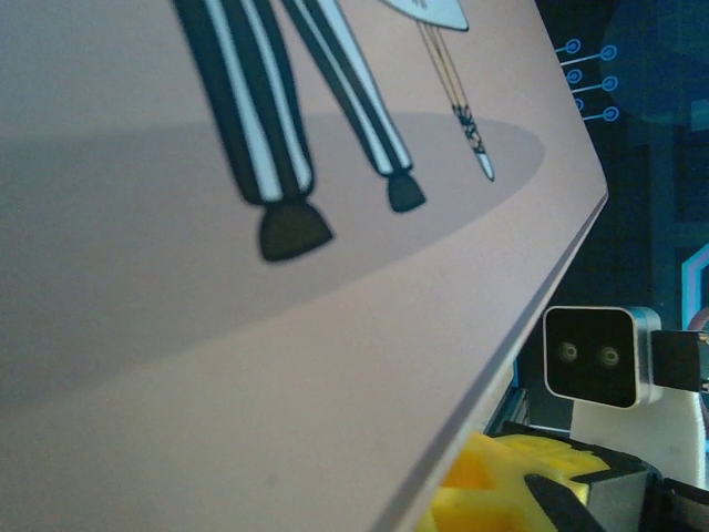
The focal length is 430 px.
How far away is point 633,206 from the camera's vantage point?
21.52 inches

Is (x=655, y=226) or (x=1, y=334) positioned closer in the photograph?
(x=1, y=334)

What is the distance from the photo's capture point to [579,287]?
1.959ft

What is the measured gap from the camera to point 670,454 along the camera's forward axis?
17.1 cm

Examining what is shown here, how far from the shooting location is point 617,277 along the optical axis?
0.571m

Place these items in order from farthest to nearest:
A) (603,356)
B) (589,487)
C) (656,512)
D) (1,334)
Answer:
(603,356) → (656,512) → (589,487) → (1,334)

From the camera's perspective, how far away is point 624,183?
0.547 meters

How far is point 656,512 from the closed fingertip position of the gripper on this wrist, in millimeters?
132

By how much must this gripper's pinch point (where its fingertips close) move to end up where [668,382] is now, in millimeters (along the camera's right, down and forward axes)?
(124, 13, 77)

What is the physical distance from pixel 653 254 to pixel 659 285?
0.041 m

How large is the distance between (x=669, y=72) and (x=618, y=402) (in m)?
0.507

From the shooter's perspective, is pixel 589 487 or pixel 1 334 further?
pixel 589 487

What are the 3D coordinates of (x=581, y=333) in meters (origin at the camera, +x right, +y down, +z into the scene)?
(0.101, 0.030, 0.191)

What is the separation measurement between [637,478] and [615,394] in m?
0.042

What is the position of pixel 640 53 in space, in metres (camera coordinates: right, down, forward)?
(0.345, -0.255, 0.514)

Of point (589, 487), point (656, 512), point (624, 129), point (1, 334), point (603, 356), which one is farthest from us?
point (624, 129)

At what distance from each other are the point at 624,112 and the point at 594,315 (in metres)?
0.468

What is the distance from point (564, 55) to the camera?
1.826 feet

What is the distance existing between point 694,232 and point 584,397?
0.466 m

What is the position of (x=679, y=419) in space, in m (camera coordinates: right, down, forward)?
(0.131, 0.062, 0.171)

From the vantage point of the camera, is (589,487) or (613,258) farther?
(613,258)

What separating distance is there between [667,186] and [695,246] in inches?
3.16

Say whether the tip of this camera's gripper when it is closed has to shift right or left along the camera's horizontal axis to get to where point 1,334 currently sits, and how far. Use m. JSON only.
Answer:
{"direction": "left", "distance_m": 0.022}

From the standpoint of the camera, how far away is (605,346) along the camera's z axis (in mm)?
182

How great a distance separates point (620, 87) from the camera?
0.530m

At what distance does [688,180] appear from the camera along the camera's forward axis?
51.2cm

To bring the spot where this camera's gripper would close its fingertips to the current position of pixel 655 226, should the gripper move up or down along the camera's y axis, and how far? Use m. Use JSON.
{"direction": "up", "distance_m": 0.083}
